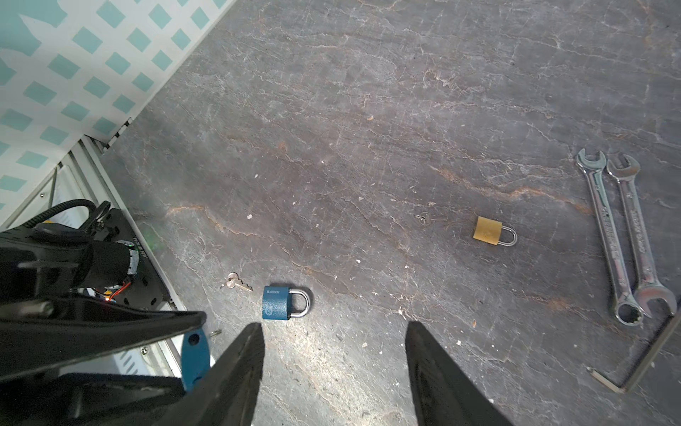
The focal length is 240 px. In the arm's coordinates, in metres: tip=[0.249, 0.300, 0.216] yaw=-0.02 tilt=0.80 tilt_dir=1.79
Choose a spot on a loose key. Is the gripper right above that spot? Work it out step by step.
Loose key: at (236, 283)
Spot straight below the gripper: (373, 301)
Error right in the picture ≈ -0.188 m
Error up in the picture ≈ 0.021 m
Picture right, in the arm's axes = (cos(yaw), sin(yaw)) = (cos(-0.02), sin(-0.02)) = (1.000, -0.020)
Picture up, in the arm's axes = (-sin(yaw), cos(yaw)) = (0.020, 1.000)
Move = error right × picture right + error up × picture up = -0.188 × (1.000, -0.020) + 0.021 × (0.020, 1.000) = (-0.188, 0.025) m
New position = tip + move = (0.249, 0.300) + (-0.188, 0.025) = (0.061, 0.325) m
Length of the move = √((-0.188)² + 0.025²) = 0.190 m
Lined up (within 0.02 m)? 0.190 ≥ 0.02, so no
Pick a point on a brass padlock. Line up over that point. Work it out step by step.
Brass padlock: at (487, 229)
Spot straight below the gripper: (373, 301)
Error right in the picture ≈ 0.130 m
Error up in the picture ≈ 0.073 m
Picture right, in the arm's axes = (cos(yaw), sin(yaw)) = (cos(-0.02), sin(-0.02)) = (1.000, -0.020)
Picture up, in the arm's axes = (-sin(yaw), cos(yaw)) = (0.020, 1.000)
Move = error right × picture right + error up × picture up = 0.130 × (1.000, -0.020) + 0.073 × (0.020, 1.000) = (0.131, 0.070) m
New position = tip + move = (0.249, 0.300) + (0.131, 0.070) = (0.380, 0.370) m
Length of the move = √(0.131² + 0.070²) = 0.149 m
Already lined up (within 0.02 m)? 0.149 ≥ 0.02, so no
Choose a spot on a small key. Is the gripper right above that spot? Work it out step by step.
Small key: at (427, 218)
Spot straight below the gripper: (373, 301)
Error right in the picture ≈ 0.071 m
Error up in the picture ≈ 0.089 m
Picture right, in the arm's axes = (cos(yaw), sin(yaw)) = (cos(-0.02), sin(-0.02)) = (1.000, -0.020)
Picture up, in the arm's axes = (-sin(yaw), cos(yaw)) = (0.020, 1.000)
Move = error right × picture right + error up × picture up = 0.071 × (1.000, -0.020) + 0.089 × (0.020, 1.000) = (0.073, 0.088) m
New position = tip + move = (0.249, 0.300) + (0.073, 0.088) = (0.322, 0.388) m
Length of the move = √(0.073² + 0.088²) = 0.114 m
Lined up (within 0.02 m)? 0.114 ≥ 0.02, so no
